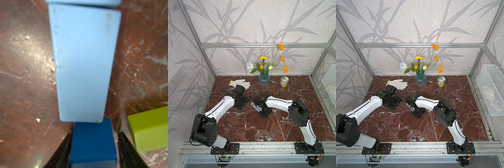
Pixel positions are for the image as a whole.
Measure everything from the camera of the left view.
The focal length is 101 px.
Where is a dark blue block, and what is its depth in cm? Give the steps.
Pixel: (92, 143)
Opposite edges: (71, 143), (114, 143)
Size in pixels = 114 - 71 = 43 px
Actual size ≈ 2.9 cm
Depth = focal length × actual size / size in pixels = 101 × 2.9 / 43 = 6.8 cm
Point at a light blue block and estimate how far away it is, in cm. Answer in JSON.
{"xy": [82, 63], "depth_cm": 4.9}
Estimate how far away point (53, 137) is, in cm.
9.8
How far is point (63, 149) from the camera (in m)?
0.07
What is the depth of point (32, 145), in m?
0.10
